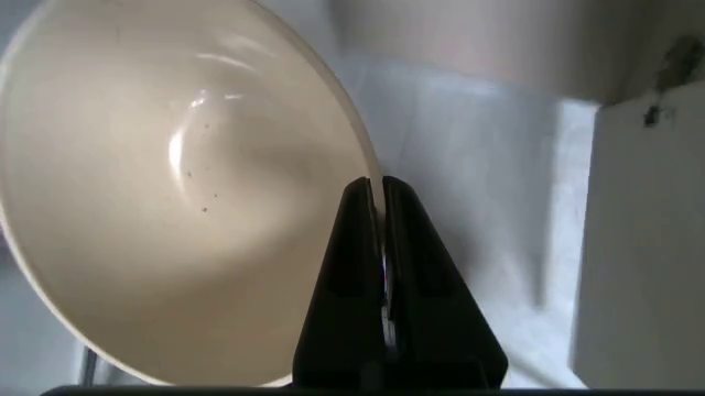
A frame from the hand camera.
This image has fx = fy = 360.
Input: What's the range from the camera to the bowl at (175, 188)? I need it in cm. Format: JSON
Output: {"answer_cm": 18.4}
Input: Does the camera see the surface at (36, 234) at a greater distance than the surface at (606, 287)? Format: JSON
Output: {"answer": false}
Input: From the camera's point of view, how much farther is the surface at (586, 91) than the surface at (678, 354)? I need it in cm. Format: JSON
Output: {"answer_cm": 12.9}
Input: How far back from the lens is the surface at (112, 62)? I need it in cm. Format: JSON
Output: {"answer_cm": 15.7}
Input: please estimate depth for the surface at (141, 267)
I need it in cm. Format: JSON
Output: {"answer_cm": 17.6}
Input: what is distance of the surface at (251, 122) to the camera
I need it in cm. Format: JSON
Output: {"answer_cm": 17.0}
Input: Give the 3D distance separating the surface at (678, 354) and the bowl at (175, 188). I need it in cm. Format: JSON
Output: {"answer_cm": 47.2}
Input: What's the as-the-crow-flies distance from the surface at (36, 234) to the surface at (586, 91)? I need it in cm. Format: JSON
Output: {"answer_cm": 58.4}
